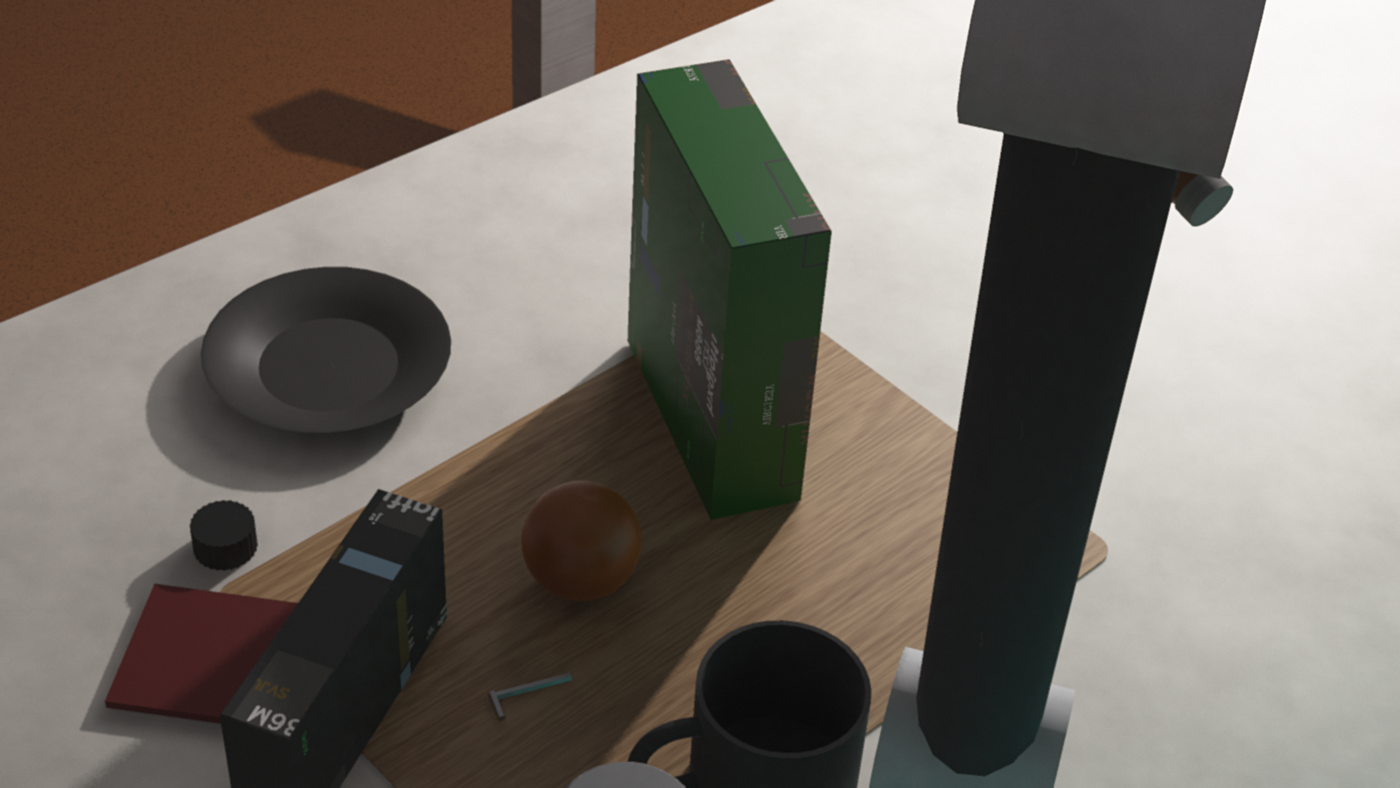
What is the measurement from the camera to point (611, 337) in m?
1.41

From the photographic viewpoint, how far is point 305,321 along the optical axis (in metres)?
1.40

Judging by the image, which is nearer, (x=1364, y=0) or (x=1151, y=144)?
(x=1151, y=144)

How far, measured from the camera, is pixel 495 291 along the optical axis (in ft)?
4.71

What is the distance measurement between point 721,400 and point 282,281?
33.7cm

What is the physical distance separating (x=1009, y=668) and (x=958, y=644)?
0.02 metres

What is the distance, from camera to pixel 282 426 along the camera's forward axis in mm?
1308

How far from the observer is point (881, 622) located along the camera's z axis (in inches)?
48.93

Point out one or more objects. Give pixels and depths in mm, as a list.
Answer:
- cap (223, 535): 1241 mm
- hex key (522, 690): 1190 mm

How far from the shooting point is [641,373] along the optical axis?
1.38 meters

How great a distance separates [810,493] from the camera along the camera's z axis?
131.3 centimetres

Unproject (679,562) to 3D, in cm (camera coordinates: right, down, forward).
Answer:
(-1.2, 9.6, 126.8)

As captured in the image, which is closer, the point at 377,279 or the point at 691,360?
the point at 691,360

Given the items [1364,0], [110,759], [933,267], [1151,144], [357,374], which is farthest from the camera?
[1364,0]

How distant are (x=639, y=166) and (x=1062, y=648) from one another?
1.206 feet

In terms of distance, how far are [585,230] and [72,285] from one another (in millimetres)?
1321

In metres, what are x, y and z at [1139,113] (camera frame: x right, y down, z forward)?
(0.126, -0.080, 0.634)

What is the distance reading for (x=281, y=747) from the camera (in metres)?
1.06
